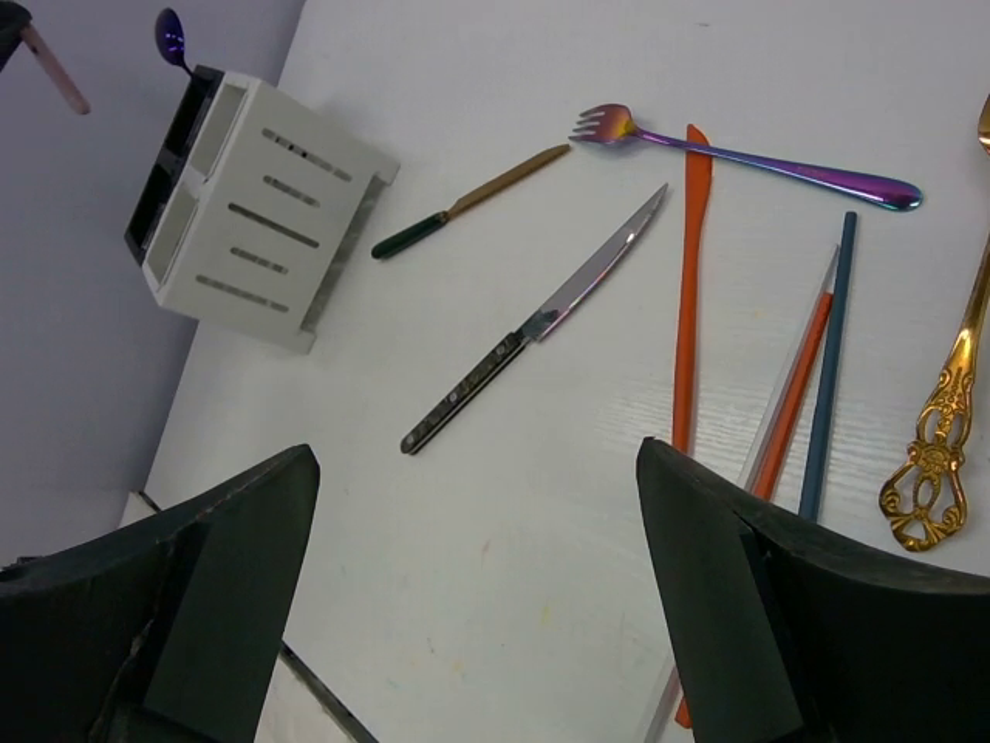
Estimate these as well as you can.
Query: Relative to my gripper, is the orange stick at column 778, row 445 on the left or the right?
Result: right
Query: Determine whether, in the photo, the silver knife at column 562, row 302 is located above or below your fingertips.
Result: above
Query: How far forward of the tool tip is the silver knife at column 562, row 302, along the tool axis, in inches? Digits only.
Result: 6.9
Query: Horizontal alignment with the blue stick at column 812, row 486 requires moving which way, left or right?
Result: right
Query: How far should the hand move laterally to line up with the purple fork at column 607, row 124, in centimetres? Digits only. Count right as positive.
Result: +6.8
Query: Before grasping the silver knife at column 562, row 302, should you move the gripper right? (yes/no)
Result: yes
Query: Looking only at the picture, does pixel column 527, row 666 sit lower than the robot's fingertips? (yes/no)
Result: yes
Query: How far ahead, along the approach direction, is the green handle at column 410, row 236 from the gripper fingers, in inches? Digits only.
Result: 12.0
